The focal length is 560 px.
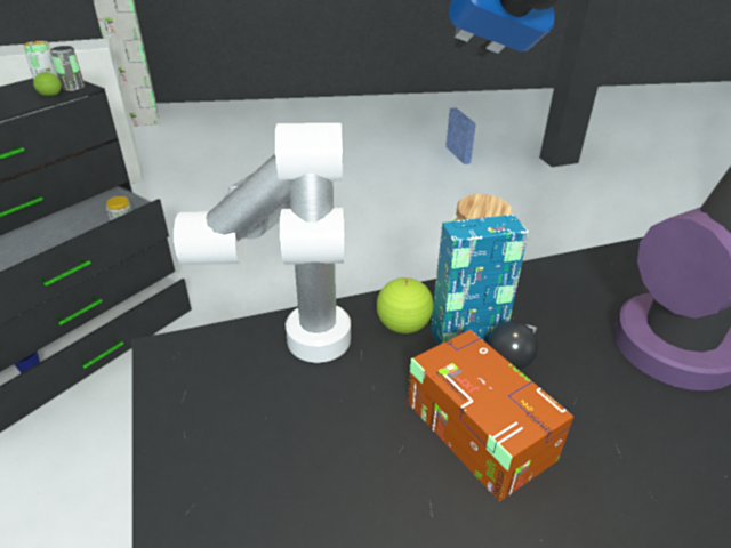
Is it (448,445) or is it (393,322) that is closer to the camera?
(448,445)

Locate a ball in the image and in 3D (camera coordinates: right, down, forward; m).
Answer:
(514, 343), at (0.165, 0.077, 0.627)

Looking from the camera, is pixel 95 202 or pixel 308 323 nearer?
pixel 308 323

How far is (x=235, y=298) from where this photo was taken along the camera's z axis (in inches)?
86.61

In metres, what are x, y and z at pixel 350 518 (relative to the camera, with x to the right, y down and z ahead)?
(-0.014, 0.223, 0.513)

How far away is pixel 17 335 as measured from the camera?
1658 mm

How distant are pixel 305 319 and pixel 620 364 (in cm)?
37.7

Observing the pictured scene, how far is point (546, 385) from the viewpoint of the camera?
2.111 ft

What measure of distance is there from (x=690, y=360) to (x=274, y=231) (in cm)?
212.8

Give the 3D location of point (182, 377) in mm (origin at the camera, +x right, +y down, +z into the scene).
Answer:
(-210, 119, 648)

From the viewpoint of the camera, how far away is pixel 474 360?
1.895 feet

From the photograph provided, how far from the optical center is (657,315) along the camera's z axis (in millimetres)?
655

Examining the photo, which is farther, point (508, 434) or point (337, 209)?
point (337, 209)

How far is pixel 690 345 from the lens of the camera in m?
0.64

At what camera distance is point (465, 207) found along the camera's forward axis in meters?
0.68

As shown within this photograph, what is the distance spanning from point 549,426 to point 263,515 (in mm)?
273

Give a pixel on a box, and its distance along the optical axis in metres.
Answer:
(476, 275), 0.626 metres

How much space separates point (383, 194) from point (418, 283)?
221.8cm

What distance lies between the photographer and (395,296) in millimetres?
674
